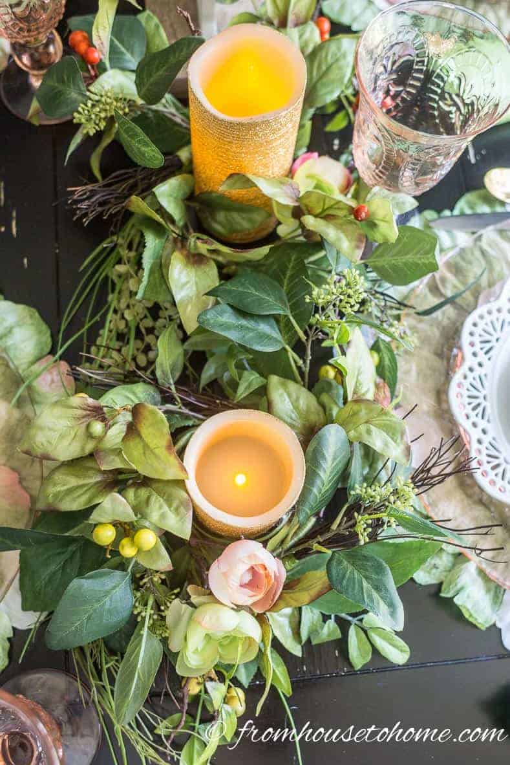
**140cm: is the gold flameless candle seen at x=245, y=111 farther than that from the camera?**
no

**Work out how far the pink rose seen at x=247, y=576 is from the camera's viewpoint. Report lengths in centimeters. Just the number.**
66.9

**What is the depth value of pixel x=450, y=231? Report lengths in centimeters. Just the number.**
90.4

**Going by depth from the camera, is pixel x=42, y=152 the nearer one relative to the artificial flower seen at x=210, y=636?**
no

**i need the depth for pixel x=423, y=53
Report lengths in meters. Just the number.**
0.831

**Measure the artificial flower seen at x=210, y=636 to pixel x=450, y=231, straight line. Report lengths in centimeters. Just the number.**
40.5

